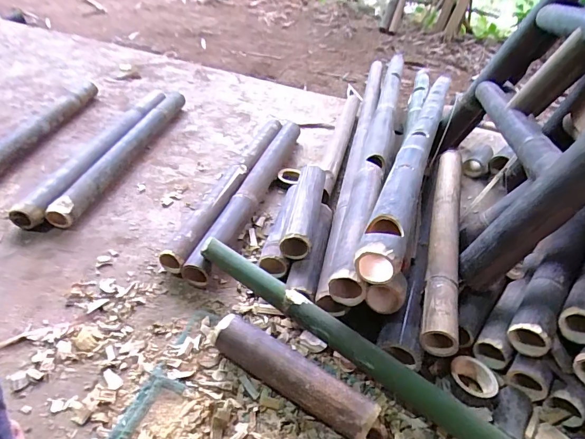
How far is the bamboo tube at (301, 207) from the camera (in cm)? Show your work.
Edges: (318, 166), (291, 259)
Real span ≈ 20.2 cm
Span in pixels = √((318 − 291)² + (259 − 166)²) = 97 px
Focal length ≈ 390 px
Distance from the camera = focal length × real span / span in pixels = 390 × 20.2 / 97 = 81.2 cm
